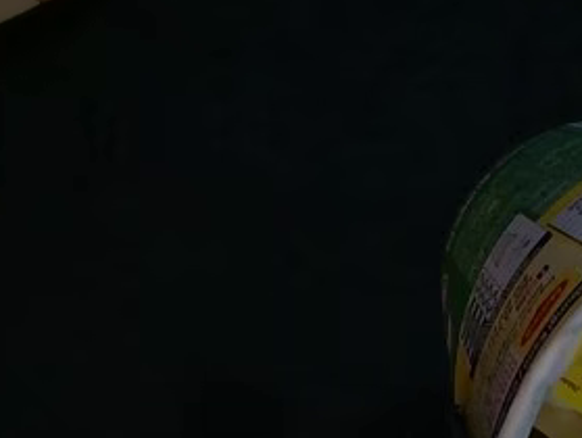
Question: Compare the depth of the spot at pixel (x=520, y=290) and the spot at pixel (x=65, y=397); which is closer to the camera?
A: the spot at pixel (x=65, y=397)
B: the spot at pixel (x=520, y=290)
Answer: B: the spot at pixel (x=520, y=290)

Question: Is the spot at pixel (x=76, y=105) less than 1500 mm away from where the picture was taken?
A: Yes
B: No
Answer: A: Yes

Question: Let me know the depth of the spot at pixel (x=74, y=399).
A: 1241 mm
B: 308 mm
C: 619 mm
Answer: C: 619 mm

Question: the depth at the spot at pixel (x=147, y=55)?
A: 616 mm
B: 283 mm
C: 1340 mm
Answer: A: 616 mm

Question: Of the spot at pixel (x=138, y=349) and the spot at pixel (x=558, y=245), which lies nearer to the camera?
A: the spot at pixel (x=138, y=349)
B: the spot at pixel (x=558, y=245)
Answer: B: the spot at pixel (x=558, y=245)

Question: Determine the distance from the spot at pixel (x=520, y=290) to the spot at pixel (x=76, y=105).
A: 304 mm
B: 1041 mm
C: 562 mm
D: 164 mm
Answer: C: 562 mm

